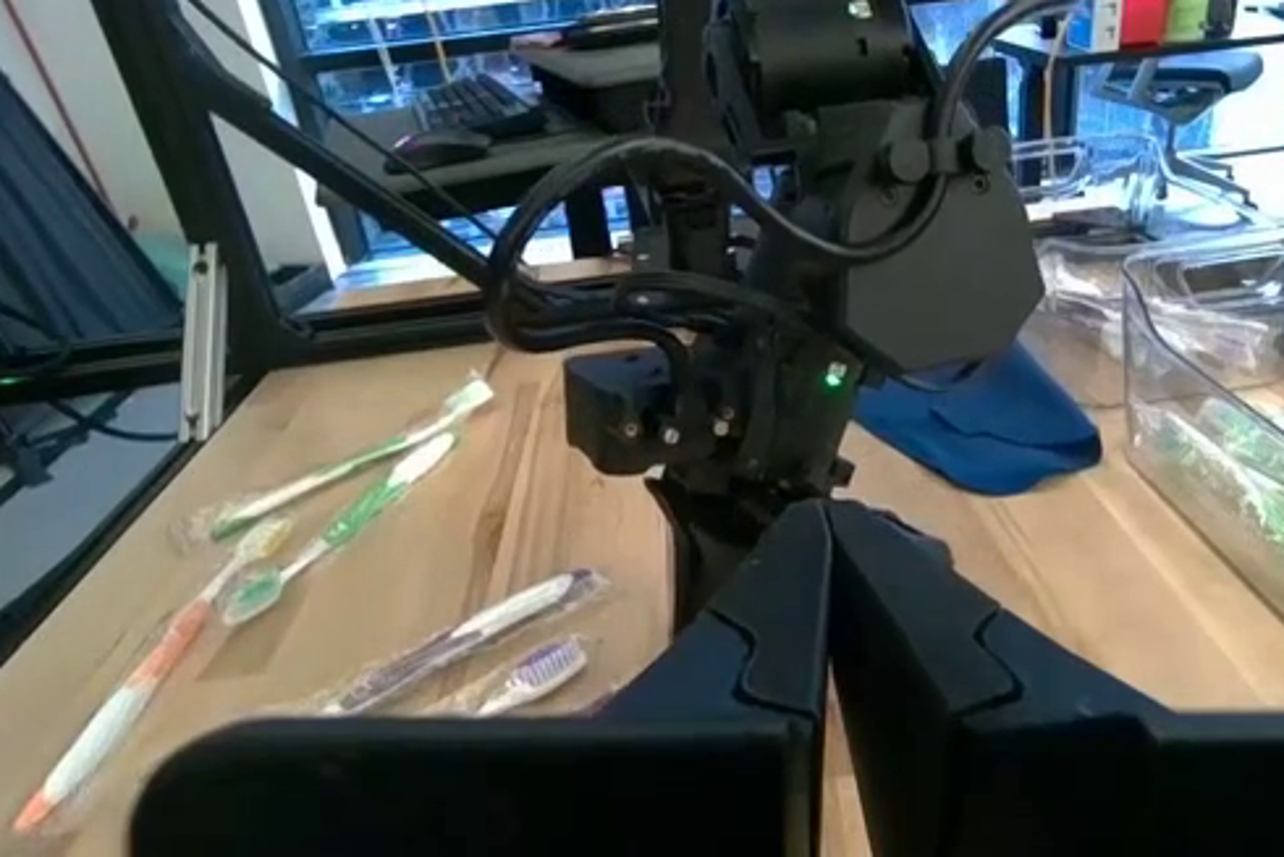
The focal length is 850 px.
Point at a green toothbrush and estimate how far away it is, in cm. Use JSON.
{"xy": [263, 583], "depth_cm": 42.5}
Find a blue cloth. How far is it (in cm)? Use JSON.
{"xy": [997, 433], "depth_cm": 49.0}
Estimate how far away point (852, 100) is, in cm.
27.9
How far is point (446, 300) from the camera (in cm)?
71.8
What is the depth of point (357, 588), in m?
0.421
